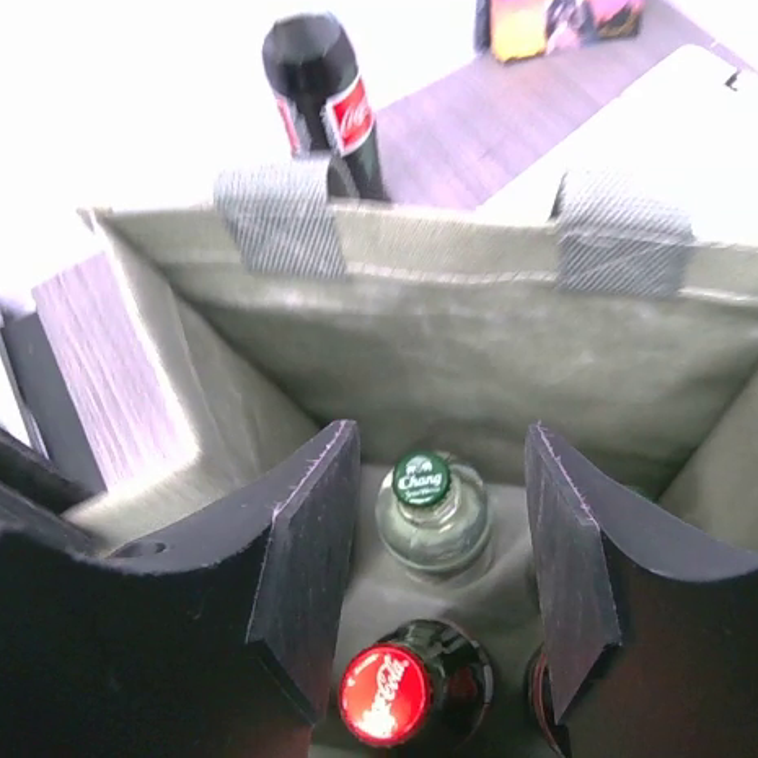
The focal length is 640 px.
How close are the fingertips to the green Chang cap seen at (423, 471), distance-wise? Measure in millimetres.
Roughly 144 millimetres
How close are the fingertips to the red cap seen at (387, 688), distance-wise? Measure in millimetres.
Roughly 85 millimetres
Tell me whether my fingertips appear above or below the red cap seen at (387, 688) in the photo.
Above
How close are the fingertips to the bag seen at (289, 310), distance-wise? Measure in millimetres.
Roughly 120 millimetres
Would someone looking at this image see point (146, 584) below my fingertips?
Yes
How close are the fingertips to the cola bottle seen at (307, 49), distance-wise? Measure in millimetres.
Roughly 321 millimetres
